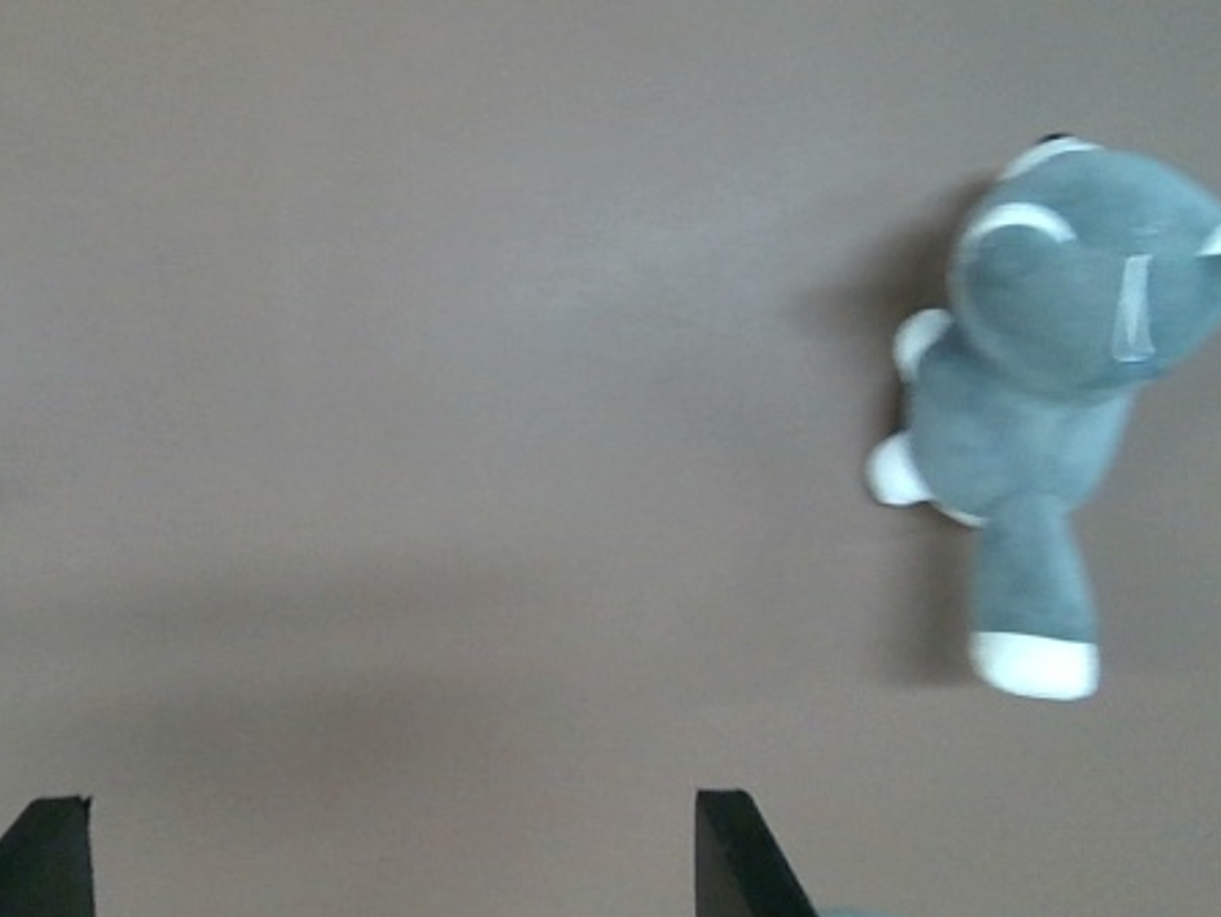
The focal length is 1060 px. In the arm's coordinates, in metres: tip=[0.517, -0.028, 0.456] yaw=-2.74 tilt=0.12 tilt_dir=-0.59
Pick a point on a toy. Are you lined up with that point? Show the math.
Toy: pixel (1099, 261)
Going straight down, the gripper lands at: (489, 516)
Gap right in the image ≈ 0.268 m
Gap up in the image ≈ 0.124 m
Image right, in the arm's axes = (cos(yaw), sin(yaw)) = (cos(-2.74), sin(-2.74)) = (-0.920, -0.391)
Image up, in the arm's axes = (-sin(yaw), cos(yaw)) = (0.391, -0.920)
Move = gap right × image right + gap up × image up = 0.268 × (-0.920, -0.391) + 0.124 × (0.391, -0.920) = (-0.198, -0.219) m
Target = tip + move = (0.517, -0.028) + (-0.198, -0.219) = (0.319, -0.247) m
Length of the move = √((-0.198)² + (-0.219)²) = 0.295 m
Lined up (within 0.02 m)? 0.295 ≥ 0.02, so no
